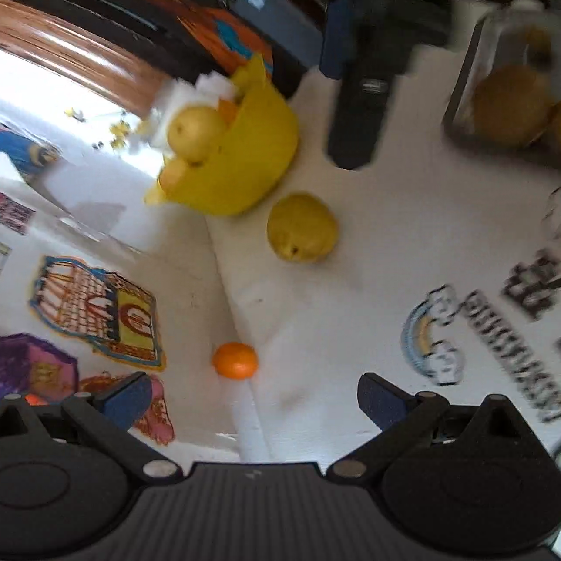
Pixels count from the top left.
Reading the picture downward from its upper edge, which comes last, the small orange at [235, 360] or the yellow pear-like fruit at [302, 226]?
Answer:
The small orange.
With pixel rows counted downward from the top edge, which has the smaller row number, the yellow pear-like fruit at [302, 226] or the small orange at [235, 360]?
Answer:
The yellow pear-like fruit.
